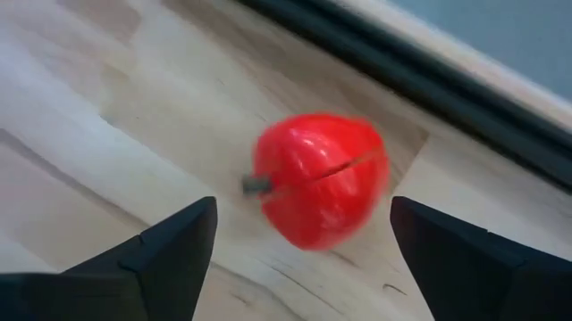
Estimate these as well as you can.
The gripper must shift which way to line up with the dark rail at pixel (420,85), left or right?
Right.
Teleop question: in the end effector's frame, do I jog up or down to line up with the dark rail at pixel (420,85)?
Up.
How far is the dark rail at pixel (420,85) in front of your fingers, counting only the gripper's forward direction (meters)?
0.058 meters.
